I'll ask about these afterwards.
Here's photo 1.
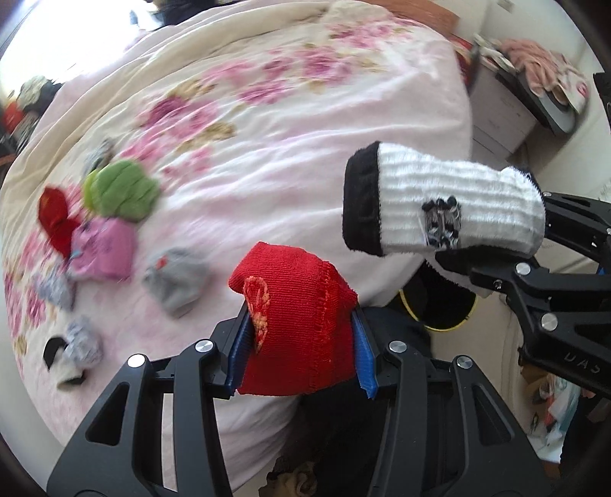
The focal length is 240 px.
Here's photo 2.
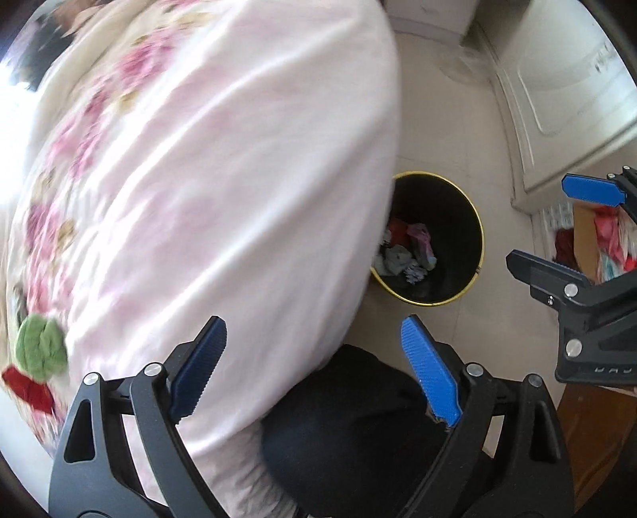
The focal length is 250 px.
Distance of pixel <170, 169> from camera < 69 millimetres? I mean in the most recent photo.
No.
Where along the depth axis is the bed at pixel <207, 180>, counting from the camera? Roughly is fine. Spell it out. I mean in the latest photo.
One hundred fifty-six millimetres.
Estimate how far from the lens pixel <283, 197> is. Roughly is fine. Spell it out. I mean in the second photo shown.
One hundred sixty-two millimetres.
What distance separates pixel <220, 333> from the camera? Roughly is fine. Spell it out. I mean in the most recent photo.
One hundred four millimetres.
